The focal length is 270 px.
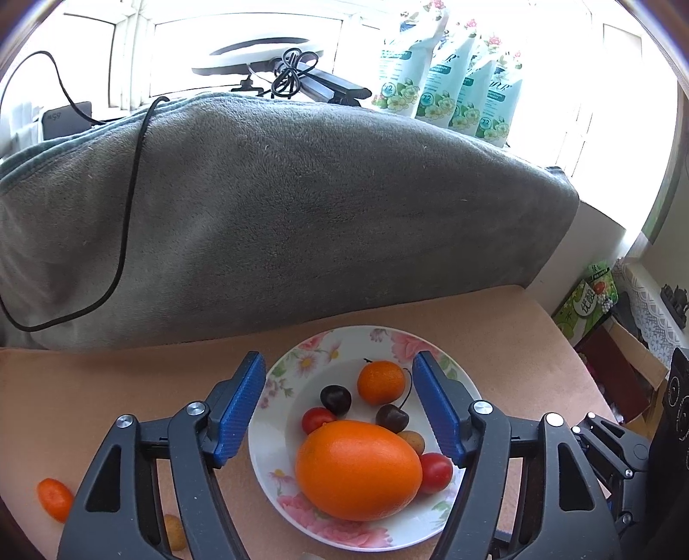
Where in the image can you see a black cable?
(128, 207)

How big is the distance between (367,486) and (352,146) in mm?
188

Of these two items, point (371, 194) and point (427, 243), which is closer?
point (371, 194)

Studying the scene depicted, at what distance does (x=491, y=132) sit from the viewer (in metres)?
0.348

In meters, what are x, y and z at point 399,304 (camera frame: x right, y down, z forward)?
(0.063, 0.020, 0.275)

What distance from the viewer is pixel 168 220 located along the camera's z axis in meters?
0.131

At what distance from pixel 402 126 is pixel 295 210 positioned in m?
0.092

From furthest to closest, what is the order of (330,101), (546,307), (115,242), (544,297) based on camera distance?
(546,307)
(544,297)
(330,101)
(115,242)

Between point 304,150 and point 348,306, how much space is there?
14.5 centimetres

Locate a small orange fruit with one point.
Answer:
(55, 499)

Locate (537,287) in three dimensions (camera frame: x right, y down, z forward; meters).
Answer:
(0.384, 0.003, 0.412)

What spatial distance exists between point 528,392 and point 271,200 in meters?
0.310

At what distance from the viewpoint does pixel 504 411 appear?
0.673 feet

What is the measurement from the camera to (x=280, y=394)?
0.585 feet

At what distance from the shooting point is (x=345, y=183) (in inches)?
5.95

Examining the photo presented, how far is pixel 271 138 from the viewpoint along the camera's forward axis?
124mm

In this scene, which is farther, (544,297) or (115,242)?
(544,297)

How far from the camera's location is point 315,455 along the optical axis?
0.398 feet

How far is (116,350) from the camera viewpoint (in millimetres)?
171
